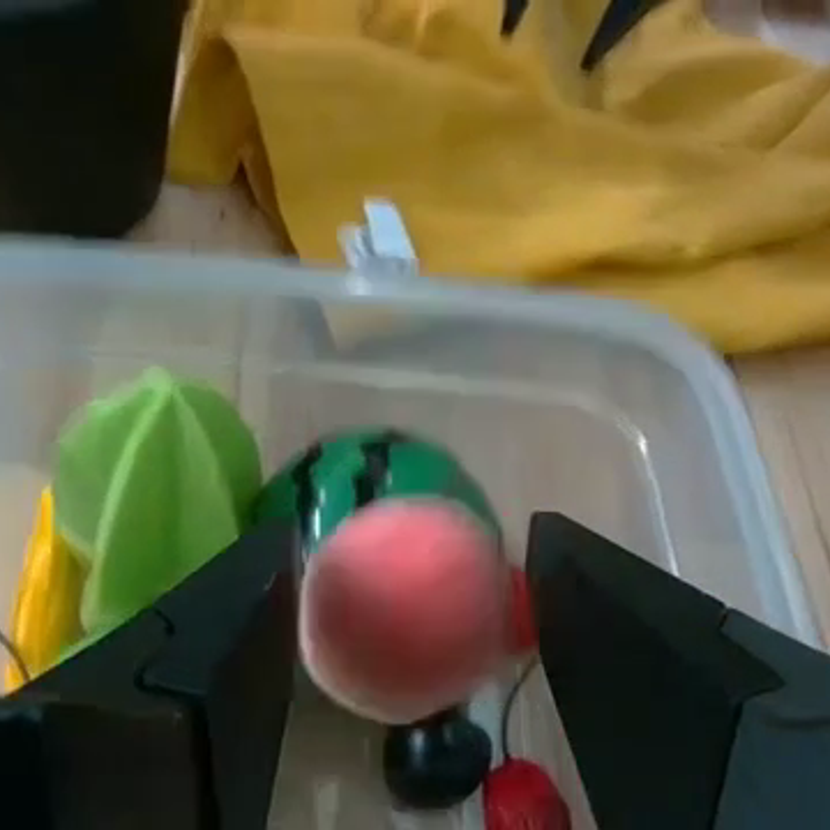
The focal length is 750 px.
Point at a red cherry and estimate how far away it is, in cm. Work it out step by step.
Location: (522, 794)
Opposite edges: (483, 794), (559, 794)
Apparent size = 559 − 483 = 76 px
Physical size ≈ 1.8 cm
Distance = focal length × physical size / apparent size = 750 × 1.8 / 76 = 17.8 cm
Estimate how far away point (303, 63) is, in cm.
26.1
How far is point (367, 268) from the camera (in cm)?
25.1
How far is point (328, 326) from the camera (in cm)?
16.1
